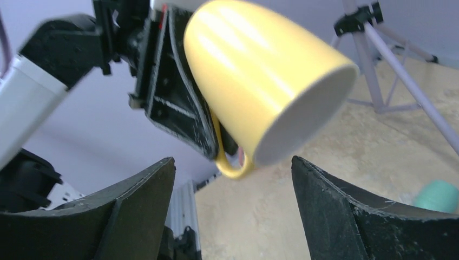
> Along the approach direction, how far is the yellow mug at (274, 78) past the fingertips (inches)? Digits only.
0.5
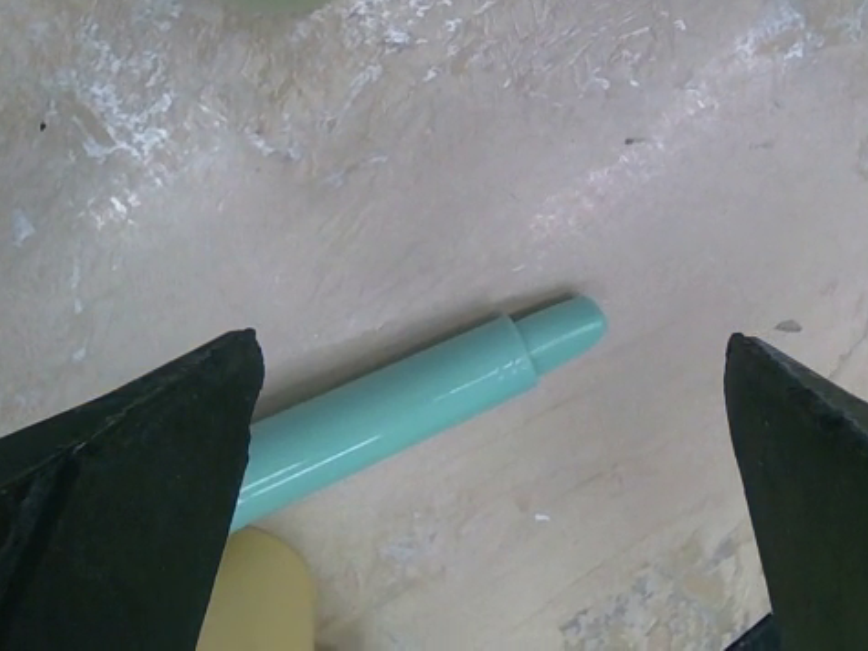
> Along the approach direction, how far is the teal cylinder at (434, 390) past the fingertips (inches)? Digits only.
2.8
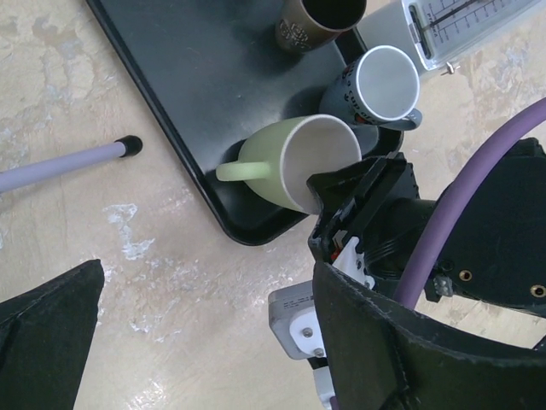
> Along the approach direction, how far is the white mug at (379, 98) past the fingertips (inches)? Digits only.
9.8
